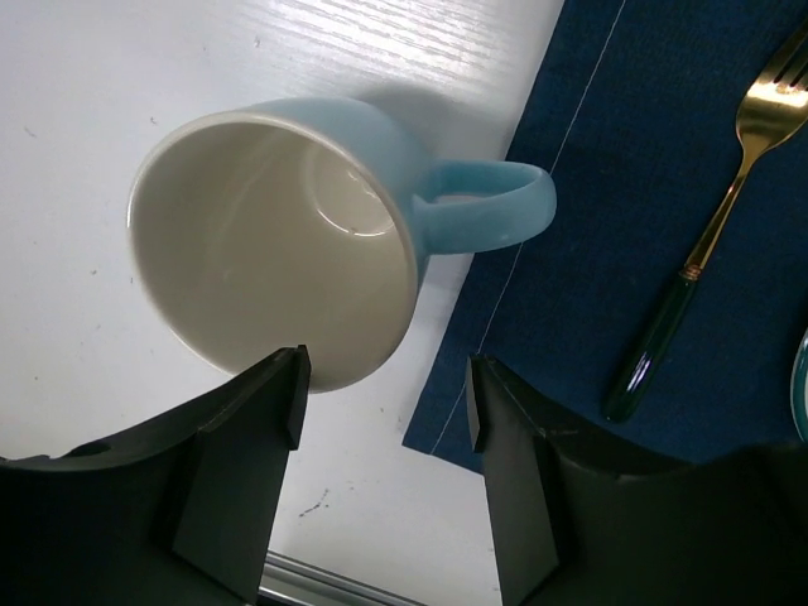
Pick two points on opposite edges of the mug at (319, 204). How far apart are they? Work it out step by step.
Actual span ≈ 6.6 cm
Edges: (241, 109), (412, 315)
Span in pixels = √((412 − 241)² + (315 − 109)²) = 268 px
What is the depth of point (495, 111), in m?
0.197
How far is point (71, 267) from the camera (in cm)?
27.9
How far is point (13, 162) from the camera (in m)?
0.253
